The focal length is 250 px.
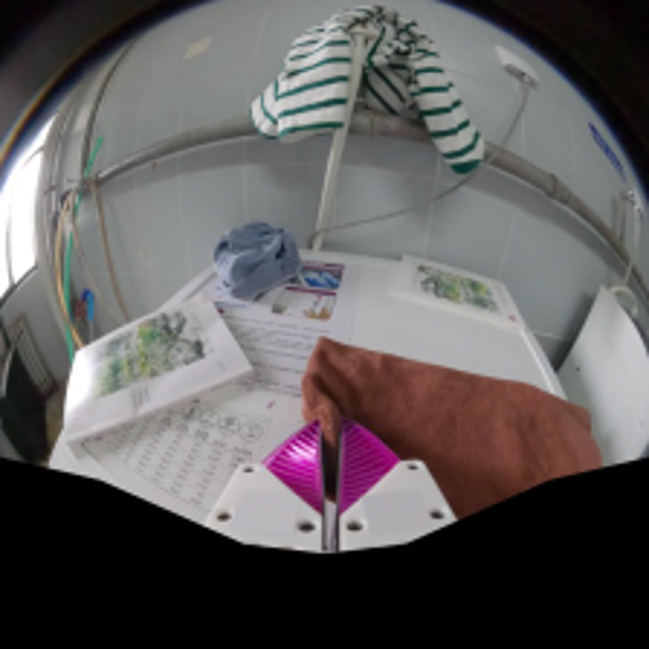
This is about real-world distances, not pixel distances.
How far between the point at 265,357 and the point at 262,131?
1.149ft

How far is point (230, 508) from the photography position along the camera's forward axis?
2.58 inches

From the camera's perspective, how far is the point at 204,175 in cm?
47.6

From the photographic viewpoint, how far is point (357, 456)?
107 mm

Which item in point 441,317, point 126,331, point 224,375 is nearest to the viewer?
point 224,375

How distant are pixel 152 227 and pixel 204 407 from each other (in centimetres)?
65.4

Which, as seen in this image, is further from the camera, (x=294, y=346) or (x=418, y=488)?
(x=294, y=346)

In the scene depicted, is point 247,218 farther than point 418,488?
Yes

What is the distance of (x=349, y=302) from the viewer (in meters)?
0.358

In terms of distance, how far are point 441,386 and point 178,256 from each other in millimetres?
708

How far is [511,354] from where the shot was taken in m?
0.278

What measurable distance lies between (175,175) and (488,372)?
761mm

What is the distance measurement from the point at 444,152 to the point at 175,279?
2.451 feet

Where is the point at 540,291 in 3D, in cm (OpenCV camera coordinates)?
(55.2, -8.3, 46.4)

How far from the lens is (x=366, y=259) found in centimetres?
48.9

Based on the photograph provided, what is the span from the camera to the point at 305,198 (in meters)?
0.483

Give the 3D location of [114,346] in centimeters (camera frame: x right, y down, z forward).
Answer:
(-26.2, 2.8, 23.1)

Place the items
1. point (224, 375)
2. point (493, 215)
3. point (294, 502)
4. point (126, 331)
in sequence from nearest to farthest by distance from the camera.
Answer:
1. point (294, 502)
2. point (224, 375)
3. point (126, 331)
4. point (493, 215)

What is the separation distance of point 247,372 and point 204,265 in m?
0.507

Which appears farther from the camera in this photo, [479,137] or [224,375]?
[479,137]

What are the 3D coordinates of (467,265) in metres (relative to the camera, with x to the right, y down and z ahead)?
(0.316, -0.130, 0.487)

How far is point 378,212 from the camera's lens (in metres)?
0.470

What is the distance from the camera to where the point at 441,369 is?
23.3 centimetres
